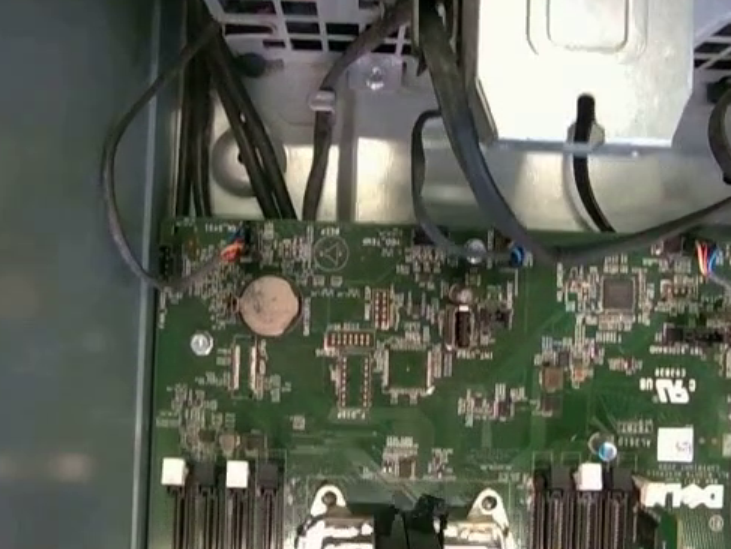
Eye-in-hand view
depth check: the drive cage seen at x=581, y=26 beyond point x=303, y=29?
No.
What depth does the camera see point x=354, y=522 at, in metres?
Close to 0.192 m.
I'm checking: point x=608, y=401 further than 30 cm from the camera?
No.
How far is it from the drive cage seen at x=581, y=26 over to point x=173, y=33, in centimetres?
I'd say 14.4 cm.
